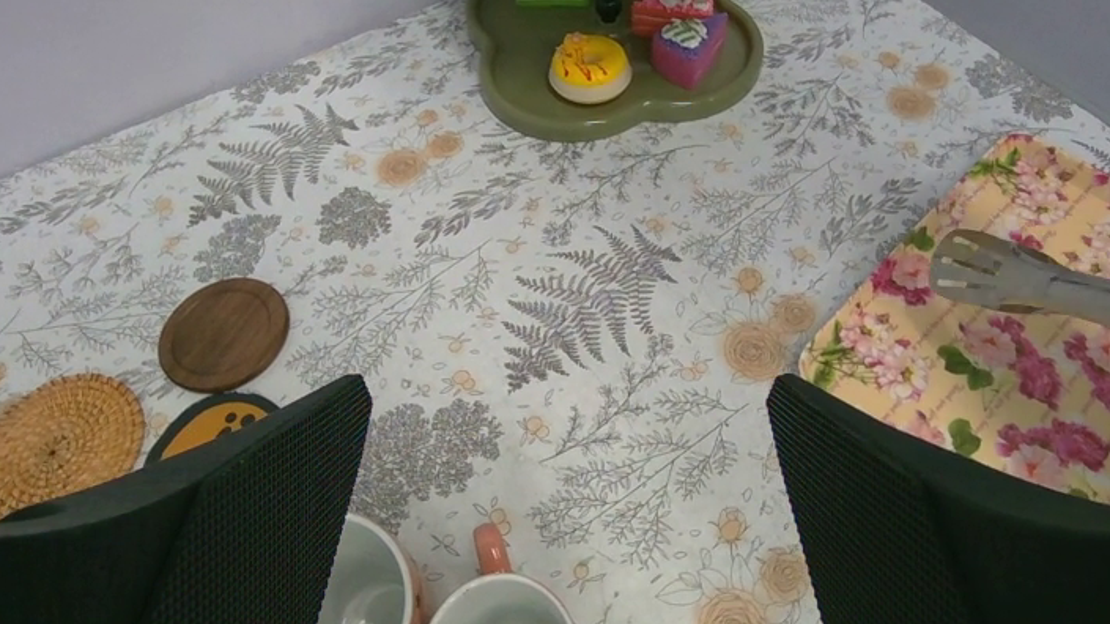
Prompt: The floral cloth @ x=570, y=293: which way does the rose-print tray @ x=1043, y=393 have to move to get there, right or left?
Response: left

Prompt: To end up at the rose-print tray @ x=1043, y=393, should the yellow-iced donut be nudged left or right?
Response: right

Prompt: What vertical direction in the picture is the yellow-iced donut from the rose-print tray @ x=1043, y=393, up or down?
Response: up

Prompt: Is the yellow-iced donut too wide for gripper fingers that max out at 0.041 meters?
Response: yes

